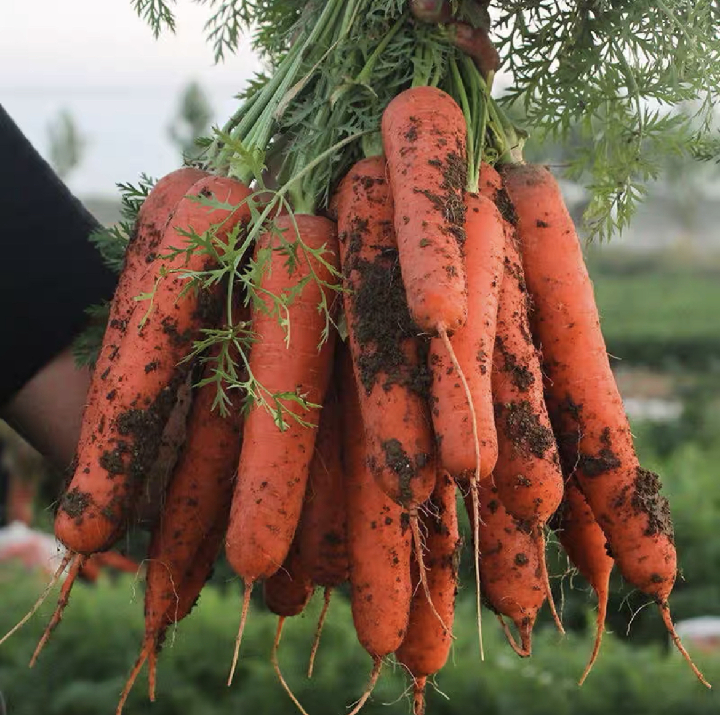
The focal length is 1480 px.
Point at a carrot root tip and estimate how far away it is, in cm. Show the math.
Position in the image: (240, 627)
Opposite edges: (229, 686), (249, 580)
Span in the image = sqrt((249 - 229)^2 + (686 - 580)^2) = 108 px
Actual span: about 4.4 cm
Depth = focal length * actual span / span in the image = 1480 * 4.4 / 108 = 60.3 cm
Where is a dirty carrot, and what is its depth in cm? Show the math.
Position in the image: (590, 392)
Opposite edges: (518, 165), (706, 684)
Span in the image = sqrt((706 - 518)^2 + (684 - 165)^2) = 552 px
Actual span: about 22.6 cm
Depth = focal length * actual span / span in the image = 1480 * 22.6 / 552 = 60.6 cm
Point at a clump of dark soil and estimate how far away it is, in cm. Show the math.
Position in the image: (652, 504)
Opposite edges: (639, 466), (672, 542)
Span in the image = sqrt((672 - 639)^2 + (542 - 466)^2) = 83 px
Actual span: about 3.4 cm
Depth = focal length * actual span / span in the image = 1480 * 3.4 / 83 = 60.6 cm
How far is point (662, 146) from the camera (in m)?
0.655
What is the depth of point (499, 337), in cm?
58.7
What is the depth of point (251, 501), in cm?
59.5
